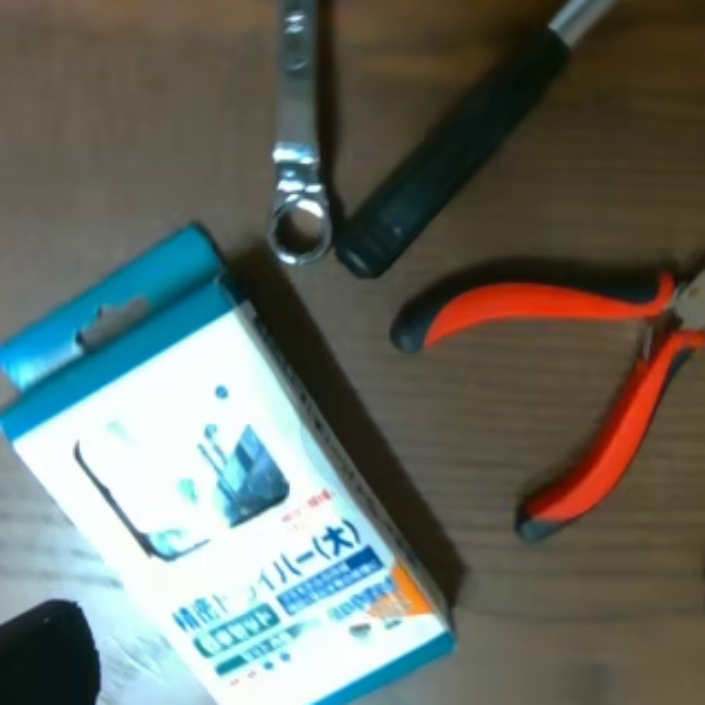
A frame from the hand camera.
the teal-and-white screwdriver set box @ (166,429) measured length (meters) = 0.15
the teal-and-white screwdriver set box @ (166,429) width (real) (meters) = 0.08
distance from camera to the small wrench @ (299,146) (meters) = 0.19
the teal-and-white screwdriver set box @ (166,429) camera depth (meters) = 0.20
